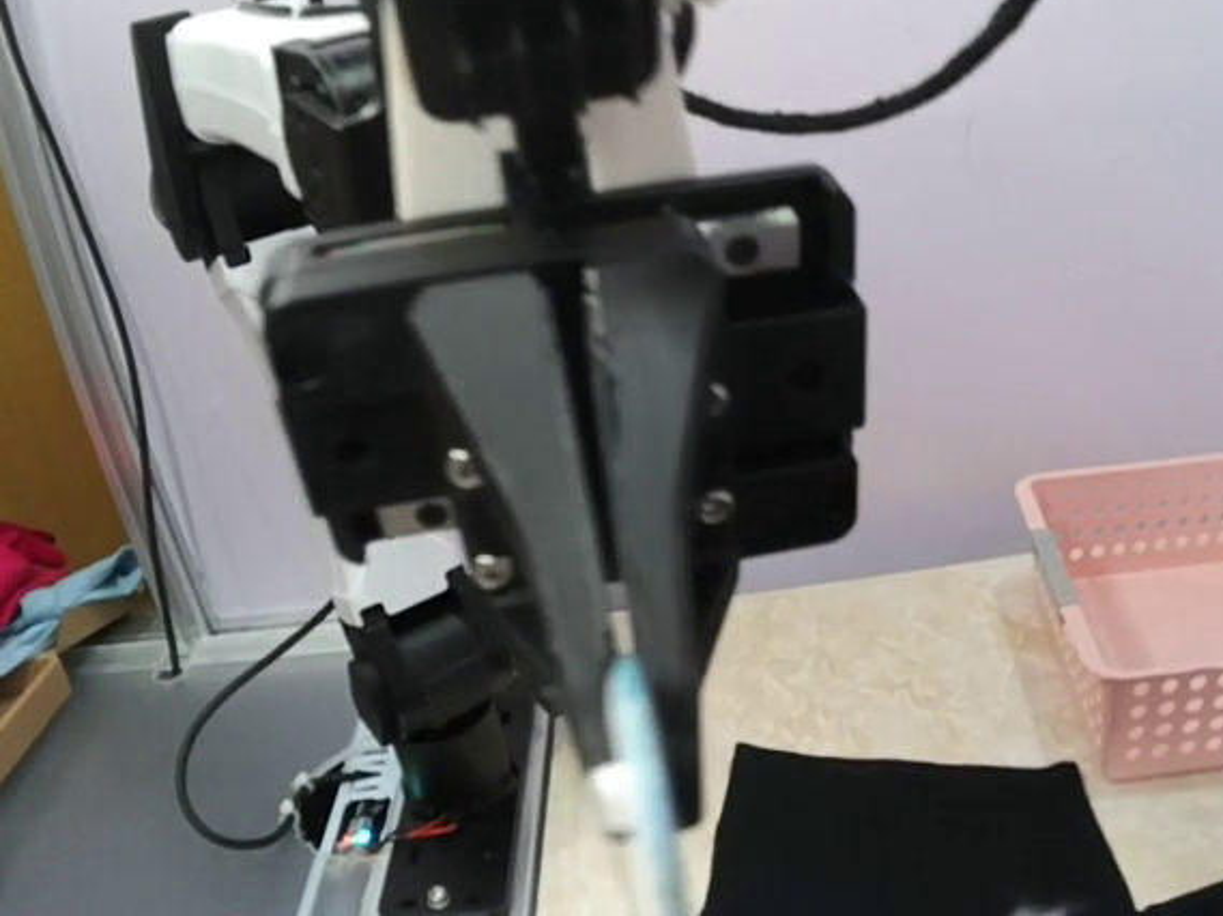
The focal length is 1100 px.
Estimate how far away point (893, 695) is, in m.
0.648
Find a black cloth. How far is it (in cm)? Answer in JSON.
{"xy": [819, 835], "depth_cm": 55.2}
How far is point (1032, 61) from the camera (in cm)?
67.1
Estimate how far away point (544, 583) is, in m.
0.132
